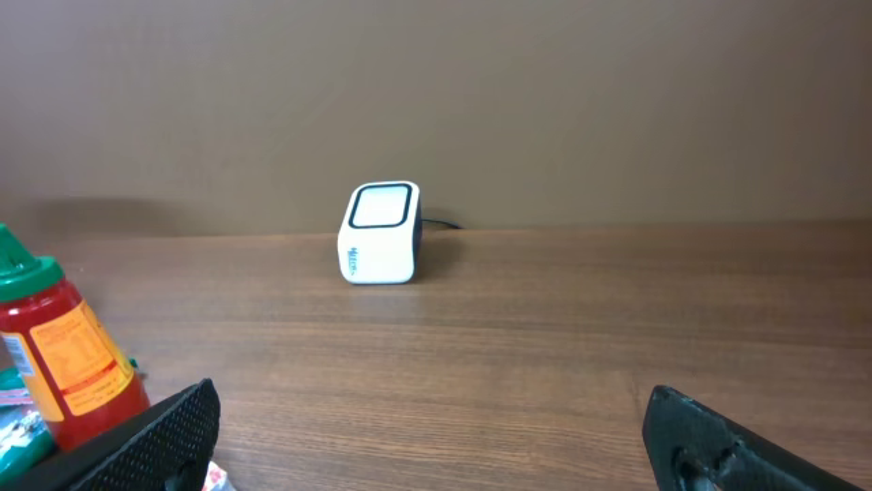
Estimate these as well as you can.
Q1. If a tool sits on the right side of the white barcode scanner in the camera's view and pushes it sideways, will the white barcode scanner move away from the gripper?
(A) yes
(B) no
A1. (A)

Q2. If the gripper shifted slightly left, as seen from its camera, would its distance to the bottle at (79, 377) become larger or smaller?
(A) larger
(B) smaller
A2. (B)

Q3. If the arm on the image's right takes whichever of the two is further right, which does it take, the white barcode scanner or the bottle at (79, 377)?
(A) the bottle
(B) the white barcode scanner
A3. (B)

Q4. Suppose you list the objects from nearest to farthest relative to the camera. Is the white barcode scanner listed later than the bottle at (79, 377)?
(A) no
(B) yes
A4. (B)

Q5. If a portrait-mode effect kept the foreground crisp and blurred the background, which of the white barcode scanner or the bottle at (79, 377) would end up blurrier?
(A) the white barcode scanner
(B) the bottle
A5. (A)

